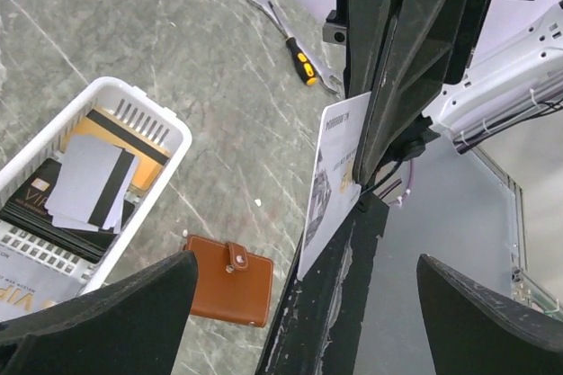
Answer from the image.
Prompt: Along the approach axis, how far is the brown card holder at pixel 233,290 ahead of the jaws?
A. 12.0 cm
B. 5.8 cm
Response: A

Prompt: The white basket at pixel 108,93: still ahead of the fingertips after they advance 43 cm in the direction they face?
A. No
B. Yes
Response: A

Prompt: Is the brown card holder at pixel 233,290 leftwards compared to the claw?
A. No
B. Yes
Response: B

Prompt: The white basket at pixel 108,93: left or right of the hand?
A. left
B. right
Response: A

